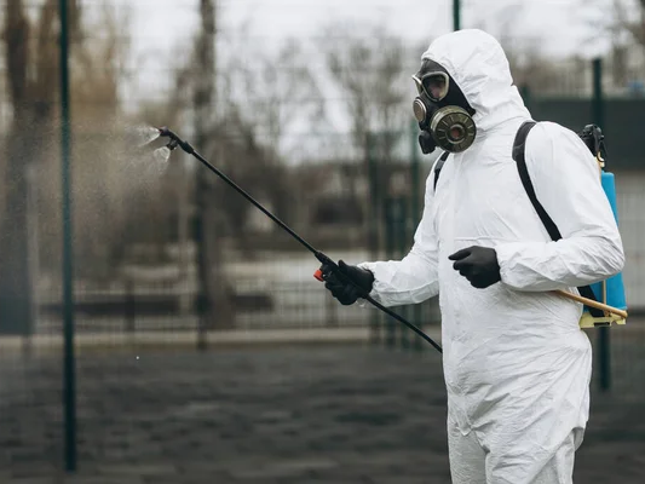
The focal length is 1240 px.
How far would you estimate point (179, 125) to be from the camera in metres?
12.3

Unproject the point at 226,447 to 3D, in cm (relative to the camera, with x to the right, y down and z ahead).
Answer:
(-59, 126, 757)

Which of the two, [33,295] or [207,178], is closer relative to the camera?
[33,295]

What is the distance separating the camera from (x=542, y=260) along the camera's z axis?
3246 millimetres

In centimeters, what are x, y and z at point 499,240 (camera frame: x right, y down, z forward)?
(49, -1, 344)

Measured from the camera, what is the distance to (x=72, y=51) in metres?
9.03

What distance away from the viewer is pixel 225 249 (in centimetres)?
1270

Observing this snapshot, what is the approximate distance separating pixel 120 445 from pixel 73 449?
30.6 inches

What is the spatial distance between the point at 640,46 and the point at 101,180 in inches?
231

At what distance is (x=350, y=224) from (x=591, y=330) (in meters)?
3.19

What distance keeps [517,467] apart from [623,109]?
324 inches

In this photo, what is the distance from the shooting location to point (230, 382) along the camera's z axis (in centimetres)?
1086

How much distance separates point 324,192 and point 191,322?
193 cm

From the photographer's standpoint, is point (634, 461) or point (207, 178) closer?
point (634, 461)

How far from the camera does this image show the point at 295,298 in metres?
12.6

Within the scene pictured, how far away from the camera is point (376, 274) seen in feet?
12.6

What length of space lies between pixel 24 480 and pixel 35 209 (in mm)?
2408

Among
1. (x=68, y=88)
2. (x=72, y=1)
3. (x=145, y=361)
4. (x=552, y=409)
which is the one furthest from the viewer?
(x=145, y=361)

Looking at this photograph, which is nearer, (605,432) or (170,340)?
(605,432)

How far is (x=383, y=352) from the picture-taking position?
43.2ft

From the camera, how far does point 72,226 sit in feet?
22.4

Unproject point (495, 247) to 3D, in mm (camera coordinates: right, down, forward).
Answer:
(465, 15, 3328)

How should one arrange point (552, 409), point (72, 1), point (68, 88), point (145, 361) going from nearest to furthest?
1. point (552, 409)
2. point (68, 88)
3. point (72, 1)
4. point (145, 361)
